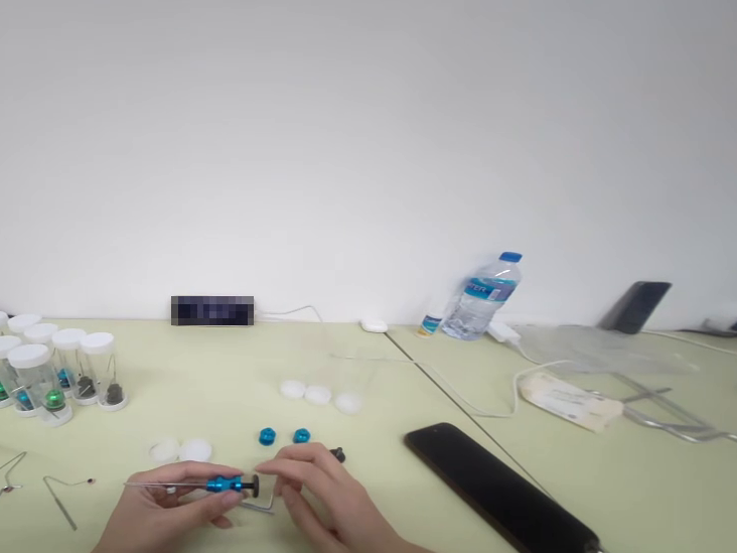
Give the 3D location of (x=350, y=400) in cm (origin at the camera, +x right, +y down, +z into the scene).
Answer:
(-2.0, 22.7, 43.7)

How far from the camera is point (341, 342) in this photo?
23.91 inches

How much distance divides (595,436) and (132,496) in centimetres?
56.0

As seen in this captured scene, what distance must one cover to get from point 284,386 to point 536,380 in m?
0.406

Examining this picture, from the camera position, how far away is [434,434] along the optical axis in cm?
41.2

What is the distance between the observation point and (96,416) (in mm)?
274

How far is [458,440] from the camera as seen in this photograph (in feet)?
1.348

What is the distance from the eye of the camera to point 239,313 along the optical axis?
0.577 m

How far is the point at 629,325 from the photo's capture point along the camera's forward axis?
38.50 inches

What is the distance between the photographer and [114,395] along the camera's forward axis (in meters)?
0.296

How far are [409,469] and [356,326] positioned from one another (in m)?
0.370

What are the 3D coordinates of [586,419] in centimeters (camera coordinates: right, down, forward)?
(27.8, 26.1, 53.5)

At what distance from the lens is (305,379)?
449mm

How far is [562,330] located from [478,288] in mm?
298

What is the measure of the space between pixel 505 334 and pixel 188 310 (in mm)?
633

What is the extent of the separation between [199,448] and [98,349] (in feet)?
0.587

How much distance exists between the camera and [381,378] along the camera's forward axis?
511 mm

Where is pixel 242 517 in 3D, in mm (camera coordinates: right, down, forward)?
(-103, 287, 236)
